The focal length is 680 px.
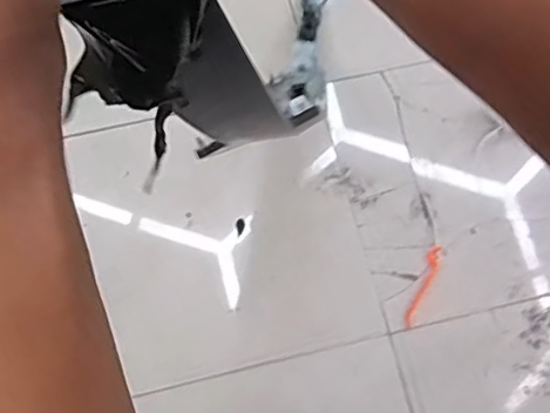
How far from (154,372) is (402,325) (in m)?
0.540

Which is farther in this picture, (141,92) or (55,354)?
(141,92)

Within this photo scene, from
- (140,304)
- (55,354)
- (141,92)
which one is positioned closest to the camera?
(55,354)

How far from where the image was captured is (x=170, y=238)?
4.877ft

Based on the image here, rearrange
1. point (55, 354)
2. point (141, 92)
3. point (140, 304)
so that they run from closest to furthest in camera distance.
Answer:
point (55, 354) → point (141, 92) → point (140, 304)

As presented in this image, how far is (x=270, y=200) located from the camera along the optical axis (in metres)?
1.552

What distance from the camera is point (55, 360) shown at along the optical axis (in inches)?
8.91

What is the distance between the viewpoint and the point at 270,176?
5.123 feet

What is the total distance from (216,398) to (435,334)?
490 mm

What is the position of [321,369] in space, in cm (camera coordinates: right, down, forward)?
(10.0, 34.6, 146.2)

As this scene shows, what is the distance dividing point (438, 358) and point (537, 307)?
244mm

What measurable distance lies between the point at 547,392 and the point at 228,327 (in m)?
0.686

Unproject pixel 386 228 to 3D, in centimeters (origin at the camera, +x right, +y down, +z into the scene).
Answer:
(25.2, 4.9, 155.5)

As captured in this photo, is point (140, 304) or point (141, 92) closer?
point (141, 92)

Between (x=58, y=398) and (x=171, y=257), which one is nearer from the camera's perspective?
(x=58, y=398)

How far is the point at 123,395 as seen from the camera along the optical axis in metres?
0.265

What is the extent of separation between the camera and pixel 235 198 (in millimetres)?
1548

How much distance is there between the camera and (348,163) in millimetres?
1573

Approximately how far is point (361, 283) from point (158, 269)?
17.50 inches

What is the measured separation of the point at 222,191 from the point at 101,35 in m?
1.271

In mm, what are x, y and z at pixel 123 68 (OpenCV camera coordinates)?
(-66, -60, 295)

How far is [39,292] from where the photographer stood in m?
0.218

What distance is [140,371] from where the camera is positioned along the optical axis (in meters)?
1.380
